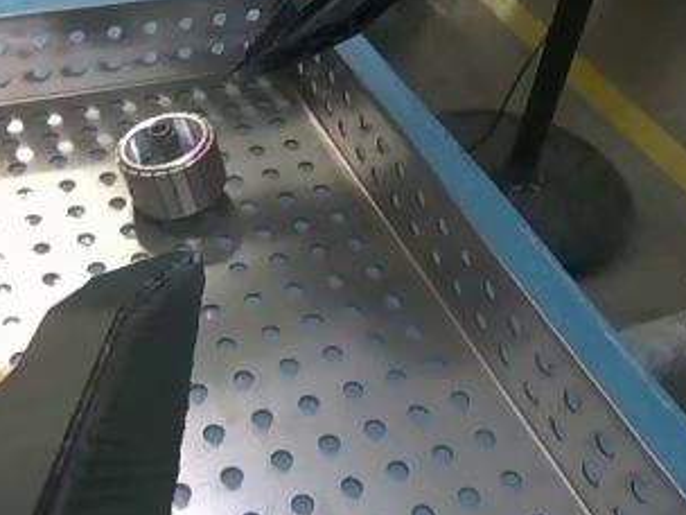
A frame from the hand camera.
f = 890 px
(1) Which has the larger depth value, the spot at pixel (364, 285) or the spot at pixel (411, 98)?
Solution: The spot at pixel (411, 98).
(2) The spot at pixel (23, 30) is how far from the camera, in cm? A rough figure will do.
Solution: Approx. 32 centimeters.
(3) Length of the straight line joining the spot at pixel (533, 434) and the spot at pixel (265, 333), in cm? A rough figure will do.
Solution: Approx. 9 centimeters.
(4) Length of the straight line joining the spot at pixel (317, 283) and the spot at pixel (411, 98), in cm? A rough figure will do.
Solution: Approx. 11 centimeters.
